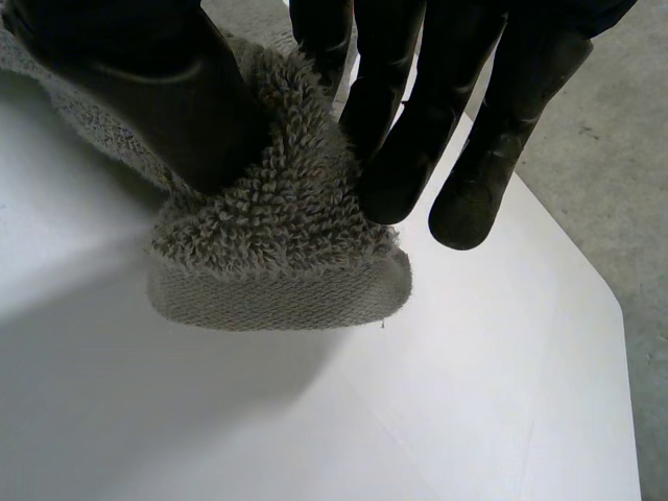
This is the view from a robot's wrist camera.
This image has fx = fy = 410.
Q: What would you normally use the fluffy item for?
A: Drying or wiping things
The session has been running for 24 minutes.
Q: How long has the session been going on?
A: 24 minutes
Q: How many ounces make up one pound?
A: 16 ounces
Q: Please report the distance between the lens and point (531, 379). In inches, please.
A: 12.3
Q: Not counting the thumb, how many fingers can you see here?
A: Four fingers are visible.
Q: At what distance from the camera does the white table at pixel (470, 419) appear (inches)?
A: 9.5
Q: Of point (346, 468) and point (17, 400), which one is farther from the camera?
A: point (346, 468)
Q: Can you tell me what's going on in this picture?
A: A black robotic-looking hand is gripping a fluffy grey towel over a smooth white surface, with a grey floor beyond it.
